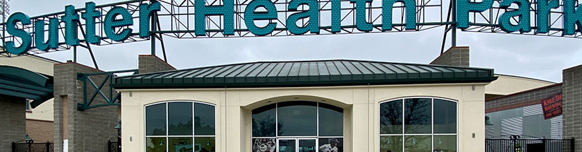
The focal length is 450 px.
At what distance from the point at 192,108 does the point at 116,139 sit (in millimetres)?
6314

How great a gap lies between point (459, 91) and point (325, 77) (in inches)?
159

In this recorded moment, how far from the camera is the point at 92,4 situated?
1916 cm

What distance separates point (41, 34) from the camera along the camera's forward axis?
779 inches

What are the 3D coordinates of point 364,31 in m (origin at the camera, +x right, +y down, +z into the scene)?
(2.99, -1.82, 18.38)

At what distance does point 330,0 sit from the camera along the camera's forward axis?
59.9 ft

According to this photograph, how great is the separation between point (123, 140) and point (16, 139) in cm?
813

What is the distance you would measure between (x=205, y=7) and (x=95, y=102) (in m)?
5.72

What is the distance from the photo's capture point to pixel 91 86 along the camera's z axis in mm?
17144

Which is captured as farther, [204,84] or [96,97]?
[96,97]

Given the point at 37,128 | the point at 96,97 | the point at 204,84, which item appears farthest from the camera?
the point at 37,128

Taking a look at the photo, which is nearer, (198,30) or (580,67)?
(580,67)

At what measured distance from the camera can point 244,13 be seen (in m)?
18.6

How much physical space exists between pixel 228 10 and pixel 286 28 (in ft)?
8.17

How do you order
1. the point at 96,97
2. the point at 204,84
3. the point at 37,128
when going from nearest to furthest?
1. the point at 204,84
2. the point at 96,97
3. the point at 37,128

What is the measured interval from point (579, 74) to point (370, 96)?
801 cm

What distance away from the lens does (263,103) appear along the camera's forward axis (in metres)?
14.9

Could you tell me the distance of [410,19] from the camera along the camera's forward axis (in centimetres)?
1798

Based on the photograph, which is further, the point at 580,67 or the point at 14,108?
the point at 14,108

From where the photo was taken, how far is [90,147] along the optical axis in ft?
55.8

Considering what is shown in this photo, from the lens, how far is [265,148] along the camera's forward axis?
15.6 metres

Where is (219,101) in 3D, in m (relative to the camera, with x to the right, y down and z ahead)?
(-2.26, 0.80, 14.38)

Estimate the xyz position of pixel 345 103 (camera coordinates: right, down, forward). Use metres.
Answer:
(1.70, 0.85, 14.00)
